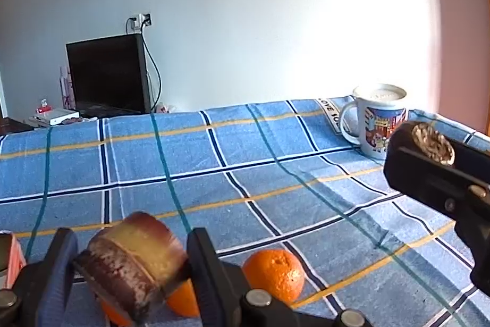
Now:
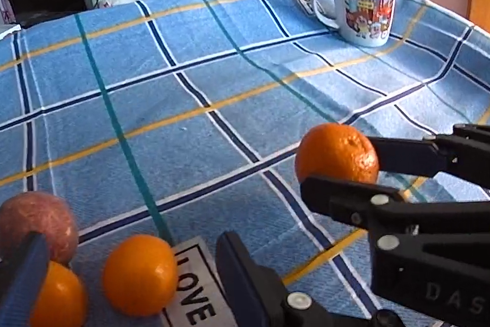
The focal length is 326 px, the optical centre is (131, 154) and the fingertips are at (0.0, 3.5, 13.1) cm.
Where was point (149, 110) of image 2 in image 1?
[202, 195]
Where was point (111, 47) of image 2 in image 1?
[177, 145]
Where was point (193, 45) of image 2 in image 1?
[241, 152]
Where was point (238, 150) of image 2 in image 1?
[266, 227]
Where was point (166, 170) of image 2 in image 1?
[212, 235]
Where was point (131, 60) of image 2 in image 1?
[192, 158]
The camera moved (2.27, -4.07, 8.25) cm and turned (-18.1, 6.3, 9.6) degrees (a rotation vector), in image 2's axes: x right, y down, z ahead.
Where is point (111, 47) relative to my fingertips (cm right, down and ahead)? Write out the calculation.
In image 1: (177, 145)
Lens distortion: too large to triangulate
Estimated depth ≈ 34.1 cm
Right of the camera ≈ -2.1 cm
Down from the camera ≈ -11.6 cm
From the fingertips = (right, down, depth) − fingertips = (-2.1, -11.6, 34.1) − (0.0, 3.5, 13.1) = (-2.1, -15.1, 21.0) cm
Between the fingers? no
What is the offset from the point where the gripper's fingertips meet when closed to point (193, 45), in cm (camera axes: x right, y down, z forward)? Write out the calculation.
In image 1: (241, 152)
Lens distortion: too large to triangulate
Estimated depth ≈ 33.8 cm
Right of the camera ≈ 6.8 cm
Down from the camera ≈ -11.9 cm
From the fingertips = (right, down, depth) − fingertips = (6.8, -11.9, 33.8) − (0.0, 3.5, 13.1) = (6.8, -15.4, 20.7) cm
Between the fingers? no
